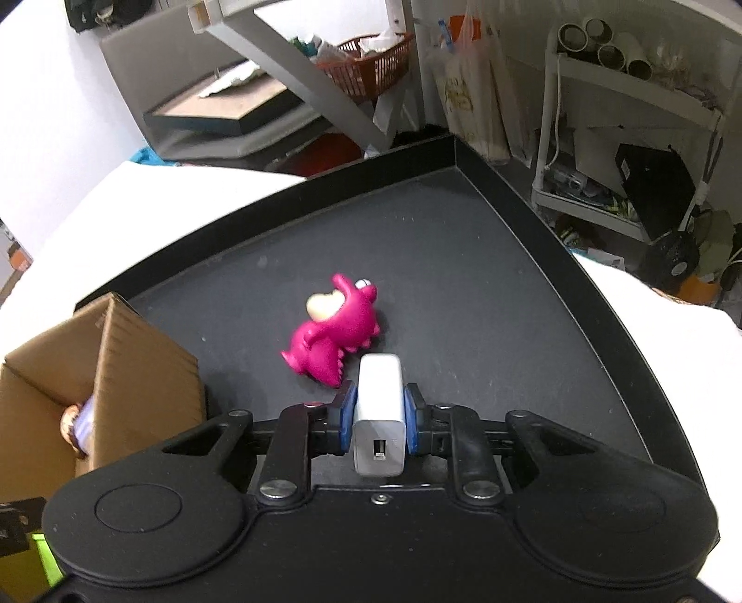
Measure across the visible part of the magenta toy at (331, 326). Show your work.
Physical span ≈ 3.7 cm
Opposite edges: (309, 315), (369, 345)
Apparent span = √((369 − 309)² + (345 − 315)²) = 67 px
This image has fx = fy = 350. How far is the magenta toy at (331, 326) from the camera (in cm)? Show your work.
Distance = focal length × physical span / apparent span = 350 × 3.7 / 67 = 19.3 cm
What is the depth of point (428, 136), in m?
0.675
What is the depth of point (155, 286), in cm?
26.8
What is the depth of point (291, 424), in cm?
8.3
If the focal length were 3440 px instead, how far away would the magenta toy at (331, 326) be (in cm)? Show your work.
Distance = focal length × physical span / apparent span = 3440 × 3.7 / 67 = 190.0 cm
